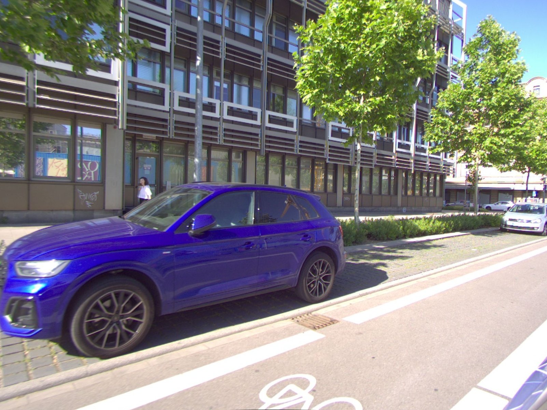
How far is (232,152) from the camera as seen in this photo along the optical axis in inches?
732

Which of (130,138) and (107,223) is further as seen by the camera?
(130,138)

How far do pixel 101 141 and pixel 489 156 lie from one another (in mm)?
17992

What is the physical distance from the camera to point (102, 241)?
10.5ft

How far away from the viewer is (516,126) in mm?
15601

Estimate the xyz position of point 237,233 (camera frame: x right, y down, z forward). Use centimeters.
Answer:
(-43, 32, 405)

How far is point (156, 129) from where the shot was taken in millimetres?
15602

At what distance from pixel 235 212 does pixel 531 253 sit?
32.2 ft

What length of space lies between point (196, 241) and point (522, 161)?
92.1 ft

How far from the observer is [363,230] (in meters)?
10.2

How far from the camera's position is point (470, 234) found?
1372 cm

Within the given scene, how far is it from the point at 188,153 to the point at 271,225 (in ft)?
43.5

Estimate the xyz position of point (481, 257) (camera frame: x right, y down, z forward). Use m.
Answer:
(5.54, 1.35, 9.05)

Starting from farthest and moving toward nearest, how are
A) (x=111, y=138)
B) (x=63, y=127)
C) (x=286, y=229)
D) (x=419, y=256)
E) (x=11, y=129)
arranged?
(x=111, y=138), (x=63, y=127), (x=11, y=129), (x=419, y=256), (x=286, y=229)

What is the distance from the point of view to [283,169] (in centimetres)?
2057

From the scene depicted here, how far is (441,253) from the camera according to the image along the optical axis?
9.16m

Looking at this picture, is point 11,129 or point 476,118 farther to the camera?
point 476,118

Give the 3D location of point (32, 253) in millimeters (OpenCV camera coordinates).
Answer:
(-2166, 417, 3056)

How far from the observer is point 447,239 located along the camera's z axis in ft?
39.7

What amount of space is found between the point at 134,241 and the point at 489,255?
9.61m

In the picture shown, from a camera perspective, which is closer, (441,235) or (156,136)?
(441,235)

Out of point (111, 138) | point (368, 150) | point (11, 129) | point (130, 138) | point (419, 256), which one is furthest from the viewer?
point (368, 150)

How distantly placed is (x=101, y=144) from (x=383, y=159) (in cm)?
1886
